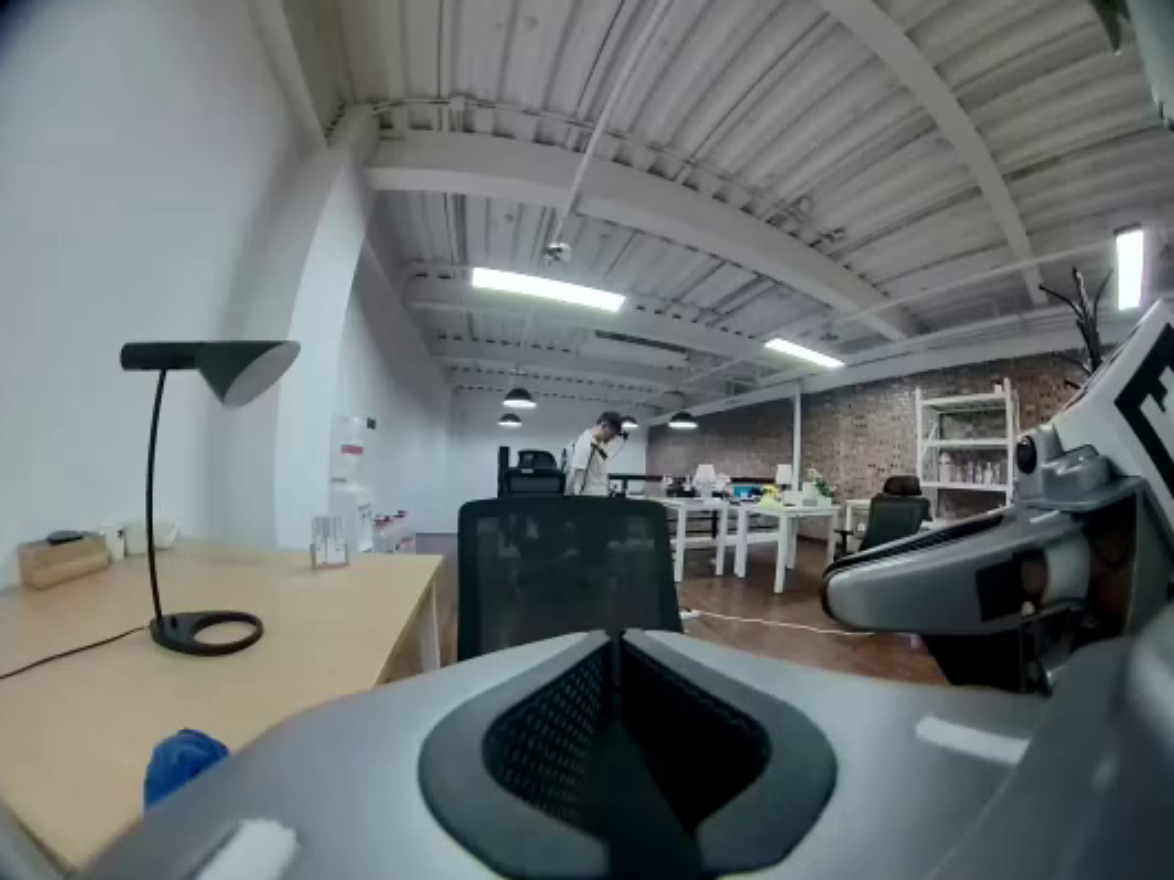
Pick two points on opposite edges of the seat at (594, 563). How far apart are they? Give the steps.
Actual size ≈ 47.5 cm
Edges: (458, 581), (671, 554)
Size in the image = sqrt((671 - 458)^2 + (581 - 554)^2) = 215 px
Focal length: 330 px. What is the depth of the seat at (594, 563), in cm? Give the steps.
Distance from the camera = focal length * actual size / size in the image = 330 * 47.5 / 215 = 72.9 cm
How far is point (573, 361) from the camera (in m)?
4.801
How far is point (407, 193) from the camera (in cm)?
171.0
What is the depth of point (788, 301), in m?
3.221
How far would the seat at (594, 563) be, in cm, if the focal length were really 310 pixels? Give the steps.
Distance from the camera = focal length * actual size / size in the image = 310 * 47.5 / 215 = 68.5 cm
